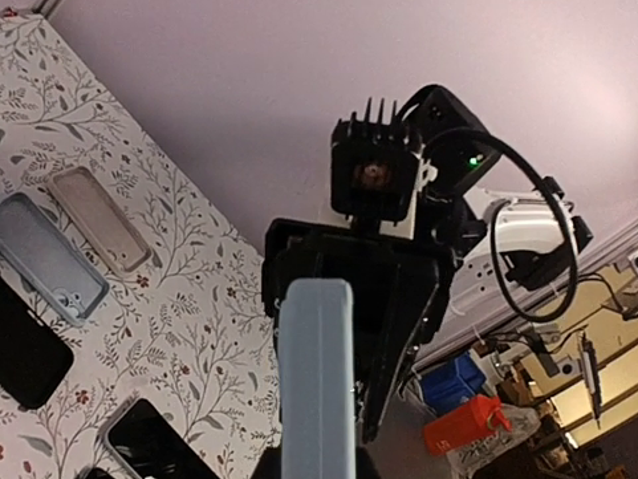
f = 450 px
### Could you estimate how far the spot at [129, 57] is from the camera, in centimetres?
Approx. 68.4 centimetres.

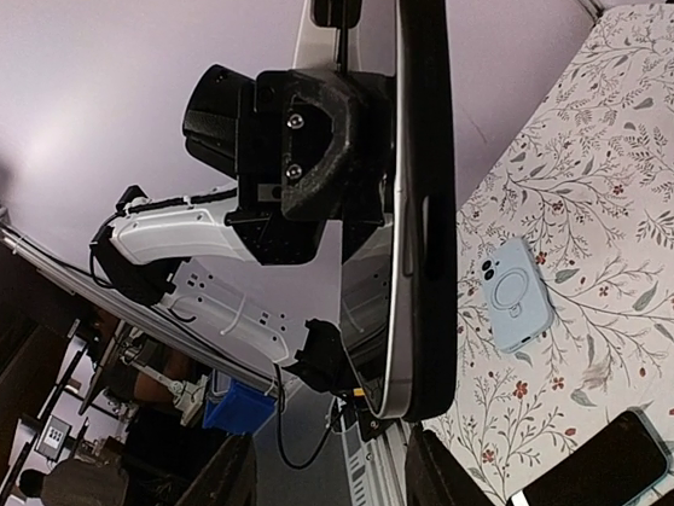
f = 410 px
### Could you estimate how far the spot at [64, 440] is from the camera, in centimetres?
Approx. 275.8 centimetres.

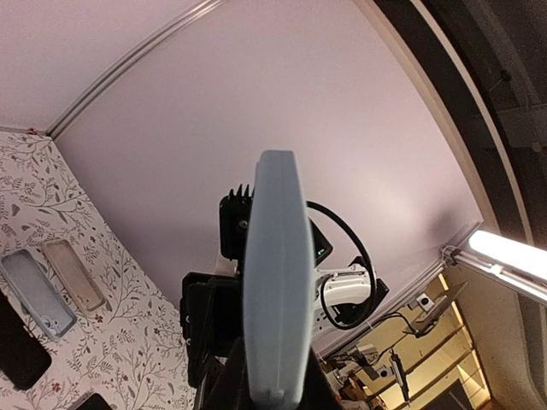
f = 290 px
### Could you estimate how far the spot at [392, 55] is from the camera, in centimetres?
Approx. 73.5 centimetres.

